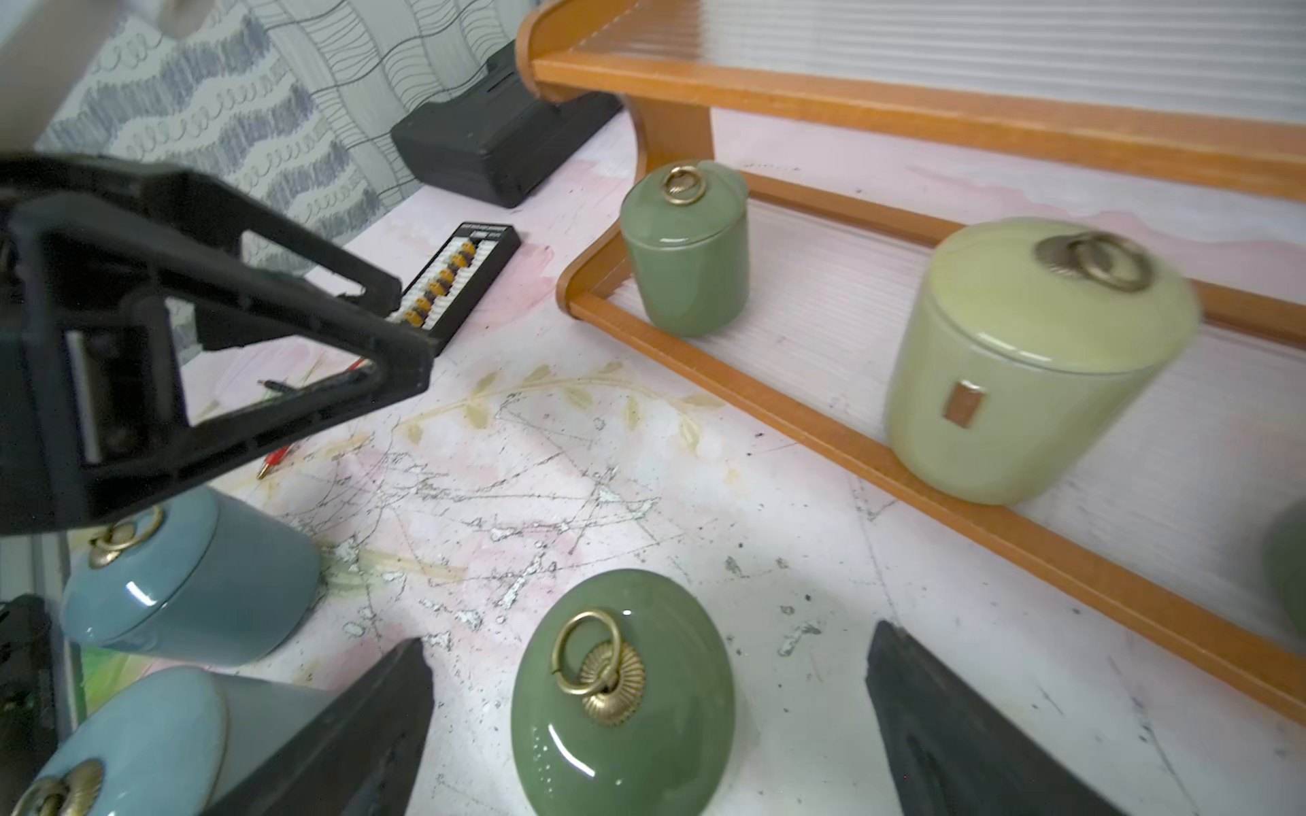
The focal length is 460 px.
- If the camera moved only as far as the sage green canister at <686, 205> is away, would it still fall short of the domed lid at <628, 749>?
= no
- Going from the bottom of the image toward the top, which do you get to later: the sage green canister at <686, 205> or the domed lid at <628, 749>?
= the sage green canister
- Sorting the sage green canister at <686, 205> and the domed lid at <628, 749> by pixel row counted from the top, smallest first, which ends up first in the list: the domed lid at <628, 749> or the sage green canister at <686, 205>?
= the sage green canister
